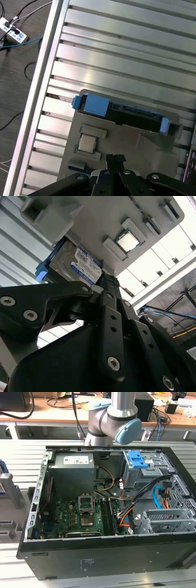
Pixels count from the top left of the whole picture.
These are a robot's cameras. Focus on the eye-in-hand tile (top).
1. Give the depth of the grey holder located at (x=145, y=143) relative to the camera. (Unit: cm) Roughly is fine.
33cm
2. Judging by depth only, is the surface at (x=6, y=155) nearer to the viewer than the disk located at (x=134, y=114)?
Nope
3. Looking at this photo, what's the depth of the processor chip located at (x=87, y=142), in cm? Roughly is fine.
33cm
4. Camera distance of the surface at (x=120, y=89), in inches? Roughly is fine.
14in
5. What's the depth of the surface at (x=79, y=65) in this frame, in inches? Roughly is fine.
14in
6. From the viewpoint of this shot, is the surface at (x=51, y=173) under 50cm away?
Yep
